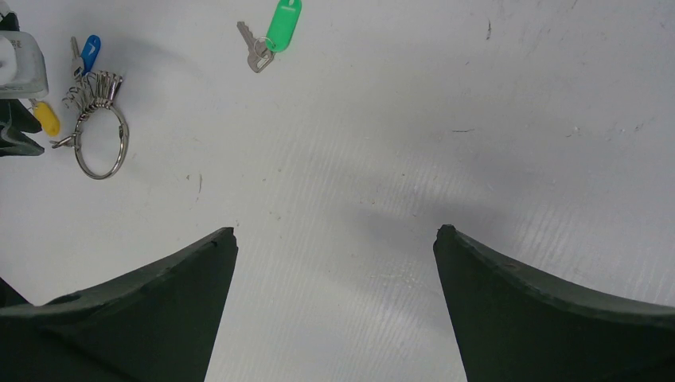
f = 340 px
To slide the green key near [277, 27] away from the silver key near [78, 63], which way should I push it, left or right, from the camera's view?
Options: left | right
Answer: right
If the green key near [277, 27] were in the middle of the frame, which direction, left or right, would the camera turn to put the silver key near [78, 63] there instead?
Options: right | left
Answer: left
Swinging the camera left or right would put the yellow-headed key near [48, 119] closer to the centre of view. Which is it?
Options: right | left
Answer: left
